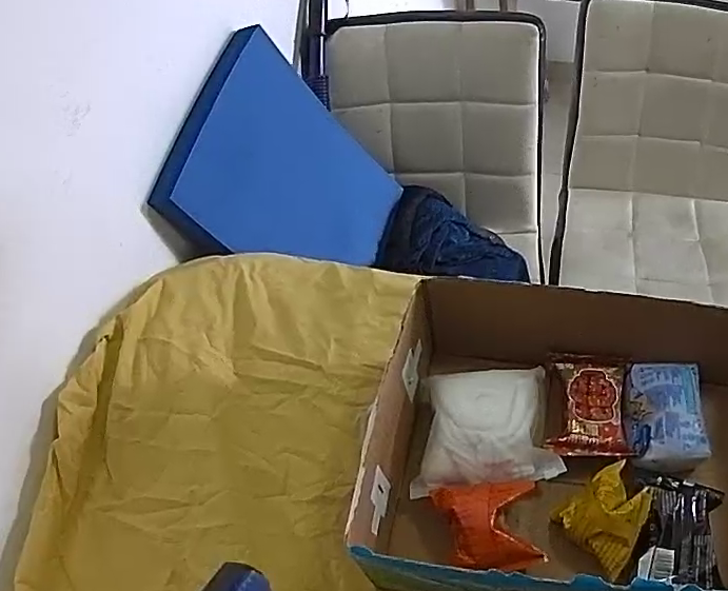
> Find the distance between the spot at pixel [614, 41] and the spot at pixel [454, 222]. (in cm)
43.7 cm
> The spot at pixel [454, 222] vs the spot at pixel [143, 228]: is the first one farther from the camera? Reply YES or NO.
YES
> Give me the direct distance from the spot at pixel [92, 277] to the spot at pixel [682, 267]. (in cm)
94.9 cm
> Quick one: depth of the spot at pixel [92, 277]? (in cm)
66.1 cm
